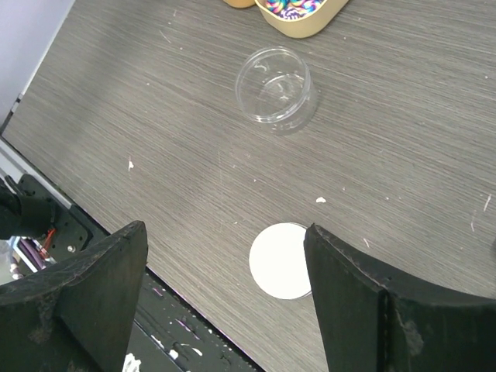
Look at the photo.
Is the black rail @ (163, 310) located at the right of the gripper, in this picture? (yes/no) No.
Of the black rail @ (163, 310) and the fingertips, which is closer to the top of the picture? The fingertips are nearer the top of the picture than the black rail @ (163, 310).
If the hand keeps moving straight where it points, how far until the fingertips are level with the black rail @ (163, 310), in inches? About 2.9 in, forward only.
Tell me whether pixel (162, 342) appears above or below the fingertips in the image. Pixel (162, 342) appears below the fingertips in the image.
